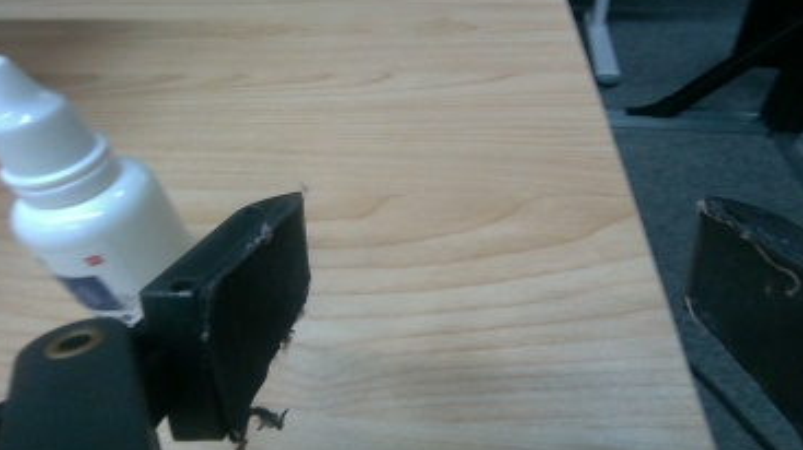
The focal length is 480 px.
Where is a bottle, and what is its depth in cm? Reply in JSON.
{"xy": [79, 208], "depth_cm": 10.7}
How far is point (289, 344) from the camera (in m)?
0.139
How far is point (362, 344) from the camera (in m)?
0.139
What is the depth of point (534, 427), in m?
0.120
